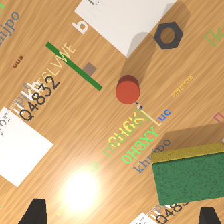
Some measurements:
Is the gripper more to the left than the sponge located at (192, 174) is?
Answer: Yep
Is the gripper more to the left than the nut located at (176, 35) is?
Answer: Yep
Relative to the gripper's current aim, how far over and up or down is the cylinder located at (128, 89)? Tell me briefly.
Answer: 2 millimetres right and 22 millimetres up, roughly.
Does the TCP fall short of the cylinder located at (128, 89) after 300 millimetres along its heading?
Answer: Nope
